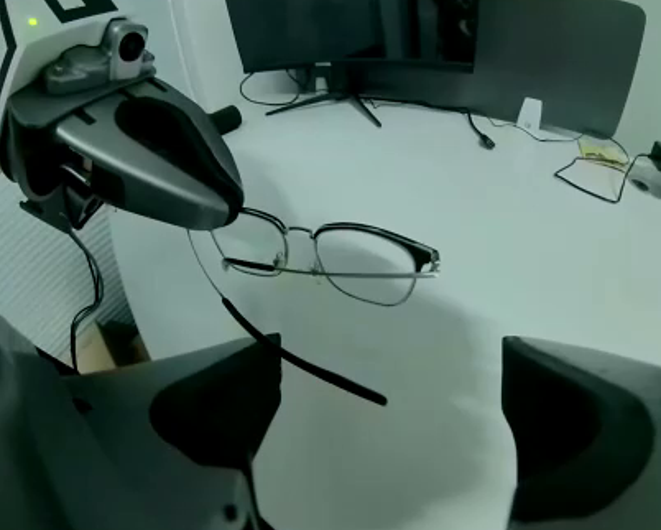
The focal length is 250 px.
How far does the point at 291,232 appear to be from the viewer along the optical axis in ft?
0.841

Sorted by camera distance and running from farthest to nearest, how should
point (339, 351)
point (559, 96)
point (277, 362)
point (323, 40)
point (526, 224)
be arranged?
point (323, 40) → point (559, 96) → point (526, 224) → point (339, 351) → point (277, 362)

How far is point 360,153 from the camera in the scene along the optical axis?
34.5 cm

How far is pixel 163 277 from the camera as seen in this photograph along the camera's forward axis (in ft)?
0.823

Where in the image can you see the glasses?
[301, 361]

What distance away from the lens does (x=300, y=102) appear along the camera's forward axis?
0.568 m

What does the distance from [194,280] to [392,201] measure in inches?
8.47

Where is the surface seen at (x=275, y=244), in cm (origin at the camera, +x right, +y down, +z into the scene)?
(-5.5, -1.9, 24.9)

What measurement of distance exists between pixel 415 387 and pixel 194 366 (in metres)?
0.122

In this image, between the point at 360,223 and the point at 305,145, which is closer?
the point at 360,223

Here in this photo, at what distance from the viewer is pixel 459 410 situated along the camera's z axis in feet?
0.401

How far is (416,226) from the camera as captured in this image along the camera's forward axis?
0.224 meters

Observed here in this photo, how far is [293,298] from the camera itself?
7.99 inches

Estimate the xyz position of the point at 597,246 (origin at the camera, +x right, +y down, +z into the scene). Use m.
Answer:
(0.247, -0.005, 0.153)

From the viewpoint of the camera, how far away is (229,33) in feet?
2.136

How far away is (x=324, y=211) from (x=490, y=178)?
0.207m

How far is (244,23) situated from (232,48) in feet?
0.957

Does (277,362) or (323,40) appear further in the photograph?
(323,40)
